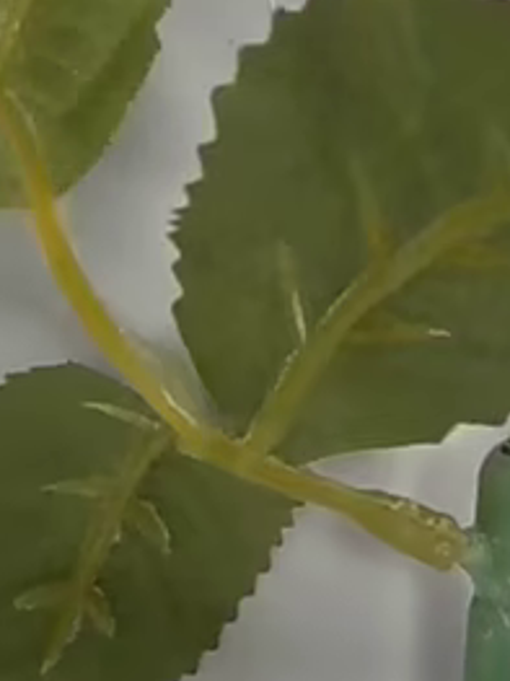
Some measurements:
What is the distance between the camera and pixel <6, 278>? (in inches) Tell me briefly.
From the lens, pixel <6, 278> is about 4 inches away.
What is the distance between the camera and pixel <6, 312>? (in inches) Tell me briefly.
From the lens, pixel <6, 312> is about 4 inches away.
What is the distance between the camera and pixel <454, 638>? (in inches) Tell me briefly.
From the lens, pixel <454, 638> is about 4 inches away.
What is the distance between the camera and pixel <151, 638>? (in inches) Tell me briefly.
From the lens, pixel <151, 638> is about 4 inches away.
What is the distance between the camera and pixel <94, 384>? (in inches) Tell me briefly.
From the lens, pixel <94, 384> is about 4 inches away.
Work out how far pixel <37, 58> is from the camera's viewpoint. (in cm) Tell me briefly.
The z-distance from the camera to pixel <37, 58> is 6 centimeters.
